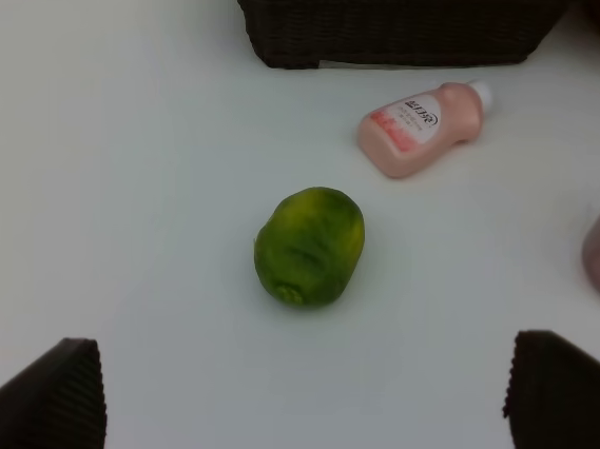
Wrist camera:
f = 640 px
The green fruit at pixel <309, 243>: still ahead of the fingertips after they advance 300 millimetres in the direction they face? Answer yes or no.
no
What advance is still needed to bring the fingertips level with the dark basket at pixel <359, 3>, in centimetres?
36.0 centimetres
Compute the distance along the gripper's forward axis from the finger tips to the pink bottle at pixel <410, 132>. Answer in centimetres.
31.4 centimetres
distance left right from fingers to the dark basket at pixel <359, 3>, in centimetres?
4.8 centimetres to the right
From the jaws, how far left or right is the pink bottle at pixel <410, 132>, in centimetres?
8.1 centimetres to the right
